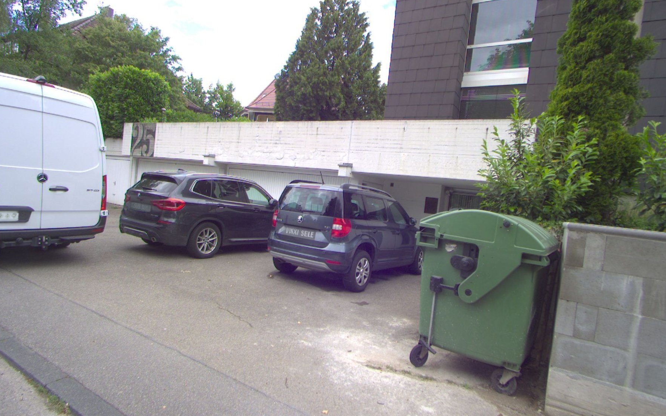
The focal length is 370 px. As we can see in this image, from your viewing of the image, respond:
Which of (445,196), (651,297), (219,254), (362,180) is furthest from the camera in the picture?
(445,196)

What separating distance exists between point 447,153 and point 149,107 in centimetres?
1327

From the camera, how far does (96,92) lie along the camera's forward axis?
16.8m

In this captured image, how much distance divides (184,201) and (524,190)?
561cm

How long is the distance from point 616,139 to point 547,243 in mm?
2121

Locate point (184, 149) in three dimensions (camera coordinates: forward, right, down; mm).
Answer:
(13547, -5445, -2054)

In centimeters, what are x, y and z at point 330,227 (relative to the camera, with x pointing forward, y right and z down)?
(564, -5, 29)

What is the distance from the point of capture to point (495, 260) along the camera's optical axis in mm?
2908

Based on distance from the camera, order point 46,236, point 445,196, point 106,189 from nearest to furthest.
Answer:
point 46,236 < point 106,189 < point 445,196

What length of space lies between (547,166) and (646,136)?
3.32 ft

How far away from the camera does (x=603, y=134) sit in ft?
14.0

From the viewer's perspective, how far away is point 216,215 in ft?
24.0

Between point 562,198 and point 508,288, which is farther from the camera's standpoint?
point 562,198

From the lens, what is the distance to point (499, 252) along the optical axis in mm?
2900

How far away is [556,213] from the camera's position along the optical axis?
408 centimetres

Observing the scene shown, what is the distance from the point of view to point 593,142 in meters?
4.05

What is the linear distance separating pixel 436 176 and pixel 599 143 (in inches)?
188

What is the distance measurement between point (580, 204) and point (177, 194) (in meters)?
6.33

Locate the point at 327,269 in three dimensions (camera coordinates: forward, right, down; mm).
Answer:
(5628, -91, 903)

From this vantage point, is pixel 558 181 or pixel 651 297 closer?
pixel 651 297

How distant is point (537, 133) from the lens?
14.8 feet

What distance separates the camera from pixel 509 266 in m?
2.85
